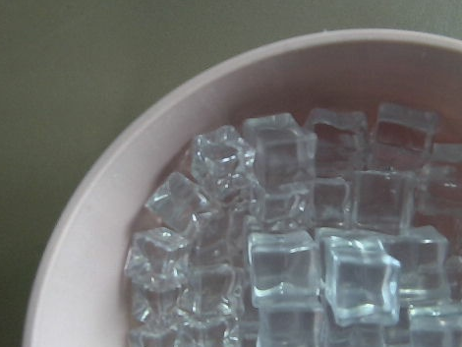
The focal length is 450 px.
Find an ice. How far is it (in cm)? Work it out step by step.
Pixel: (284, 269)
Edges: (249, 270), (319, 263)
Size in pixels = √((319 - 249)² + (270 - 263)²) = 70 px
Real size ≈ 2.6 cm
Distance = focal length × real size / size in pixels = 450 × 2.6 / 70 = 16.7 cm
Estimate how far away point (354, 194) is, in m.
0.175
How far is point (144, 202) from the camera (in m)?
0.172
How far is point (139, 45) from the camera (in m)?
0.227
